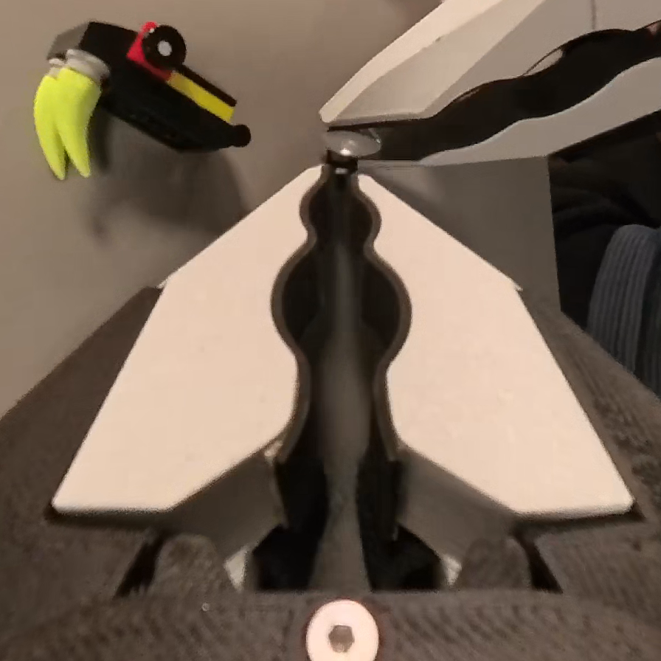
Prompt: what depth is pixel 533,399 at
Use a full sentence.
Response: From where the picture was taken, pixel 533,399 is about 79 millimetres away.

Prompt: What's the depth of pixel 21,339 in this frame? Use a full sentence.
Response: Pixel 21,339 has a depth from the camera of 108 millimetres.

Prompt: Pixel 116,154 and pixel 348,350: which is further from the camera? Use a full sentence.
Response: Of the pair pixel 116,154 and pixel 348,350, the one farther out is pixel 348,350.

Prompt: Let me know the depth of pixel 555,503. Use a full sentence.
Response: From the lens, pixel 555,503 is about 68 millimetres away.

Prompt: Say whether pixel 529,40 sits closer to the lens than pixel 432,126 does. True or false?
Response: true

